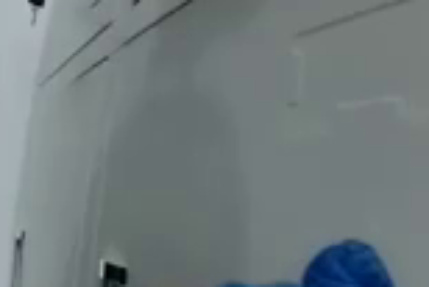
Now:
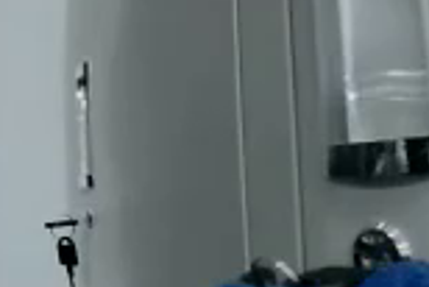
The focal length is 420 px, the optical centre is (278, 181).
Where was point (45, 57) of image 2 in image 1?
[3, 190]
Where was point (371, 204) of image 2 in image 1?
out of view
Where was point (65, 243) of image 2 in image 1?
out of view
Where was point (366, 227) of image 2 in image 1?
out of view
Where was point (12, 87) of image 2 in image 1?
out of view
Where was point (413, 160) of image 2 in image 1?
out of view
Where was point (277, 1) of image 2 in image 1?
out of view
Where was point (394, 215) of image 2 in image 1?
out of view
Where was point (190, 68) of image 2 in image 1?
out of view
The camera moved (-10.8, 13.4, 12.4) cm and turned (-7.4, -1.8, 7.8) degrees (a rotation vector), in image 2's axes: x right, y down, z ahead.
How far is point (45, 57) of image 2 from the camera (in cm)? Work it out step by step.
Match in image 1: (3, 190)
Lens distortion: too large to triangulate
Depth by eye ≈ 37.3 cm
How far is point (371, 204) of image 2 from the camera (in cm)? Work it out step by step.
Match in image 1: out of view, so can't triangulate
Depth by eye ≈ 12.5 cm
